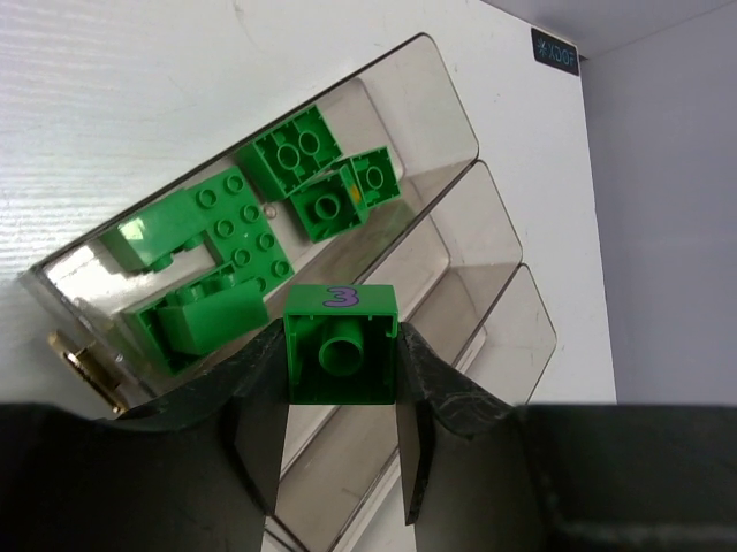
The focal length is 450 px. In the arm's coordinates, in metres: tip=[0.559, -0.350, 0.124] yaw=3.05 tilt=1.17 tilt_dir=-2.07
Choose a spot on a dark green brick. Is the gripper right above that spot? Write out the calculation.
Dark green brick: at (342, 343)
Going straight down, the gripper lands at: (343, 331)
Offset right in the picture ≈ -0.007 m
Offset up in the picture ≈ -0.004 m
Picture right, in the arm's axes = (cos(yaw), sin(yaw)) = (cos(3.05), sin(3.05)) = (-0.996, 0.091)
Picture up, in the arm's axes = (-sin(yaw), cos(yaw)) = (-0.091, -0.996)
Move = offset right × picture right + offset up × picture up = -0.007 × (-0.996, 0.091) + (-0.004) × (-0.091, -0.996) = (0.007, 0.003) m
Target = tip + move = (0.559, -0.350) + (0.007, 0.003) = (0.566, -0.347) m
Length of the move = √(0.007² + 0.003²) = 0.008 m
Lined up (within 0.02 m)? 0.008 < 0.02, so yes
